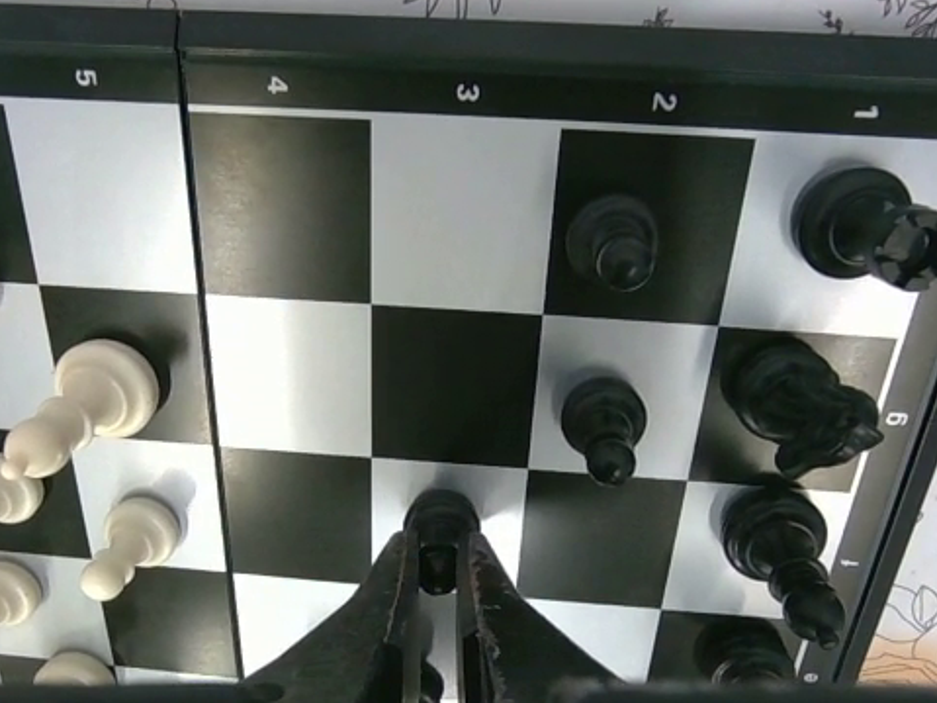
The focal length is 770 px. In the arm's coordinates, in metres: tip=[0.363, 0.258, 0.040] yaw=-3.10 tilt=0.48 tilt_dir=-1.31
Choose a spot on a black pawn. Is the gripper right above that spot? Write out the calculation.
Black pawn: at (441, 512)
Spot straight below the gripper: (434, 556)
Offset right in the image ≈ 0.001 m
Offset up in the image ≈ 0.006 m
Image right, in the arm's axes = (cos(yaw), sin(yaw)) = (cos(-3.10), sin(-3.10)) = (-0.999, -0.042)
Image up, in the arm's axes = (-sin(yaw), cos(yaw)) = (0.042, -0.999)
Move = offset right × image right + offset up × image up = 0.001 × (-0.999, -0.042) + 0.006 × (0.042, -0.999) = (-0.001, -0.006) m
Goal = tip + move = (0.363, 0.258) + (-0.001, -0.006) = (0.362, 0.252) m
Distance to move = √((-0.001)² + (-0.006)²) = 0.006 m
Lined up (within 0.02 m)? 0.006 < 0.02, so yes
